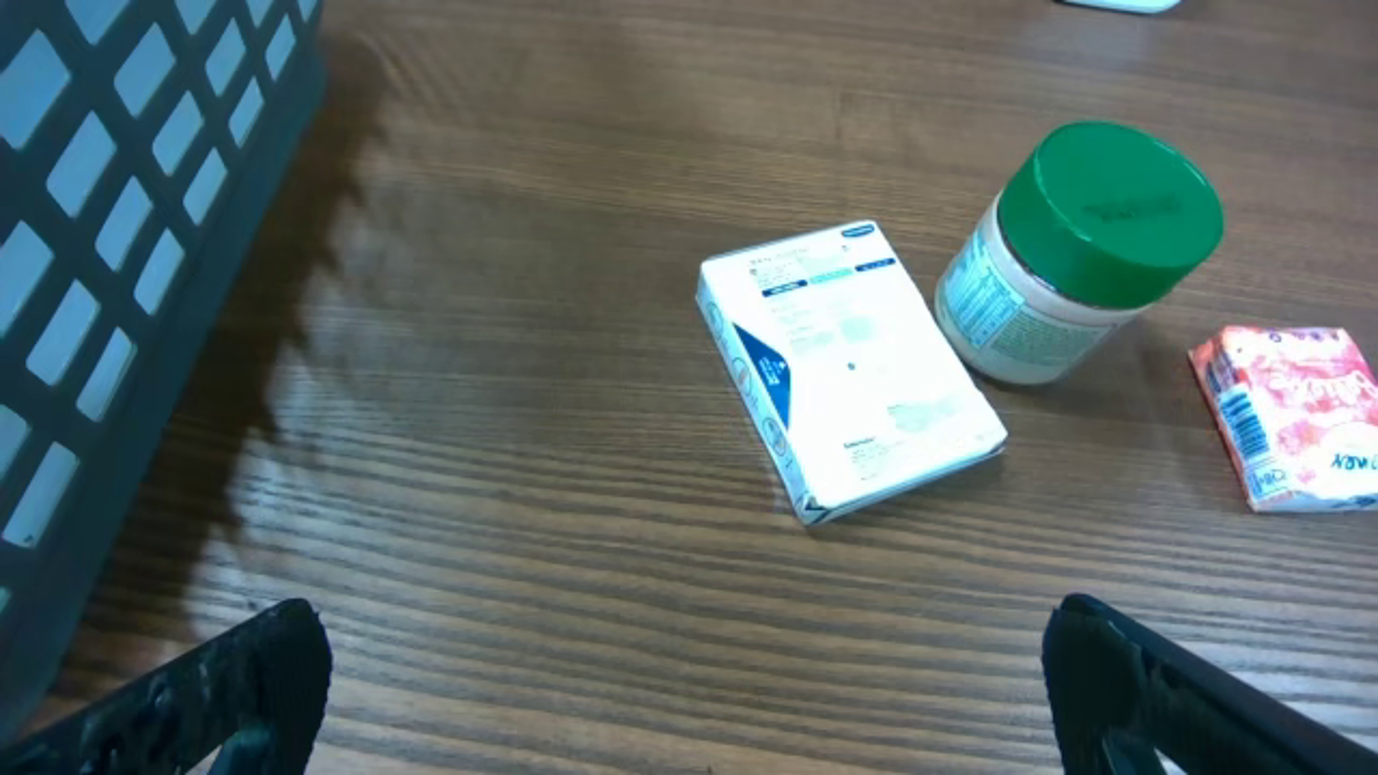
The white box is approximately 0.082 m in width.
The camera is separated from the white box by 0.253 m.
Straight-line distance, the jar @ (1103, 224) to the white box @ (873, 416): 0.097 m.
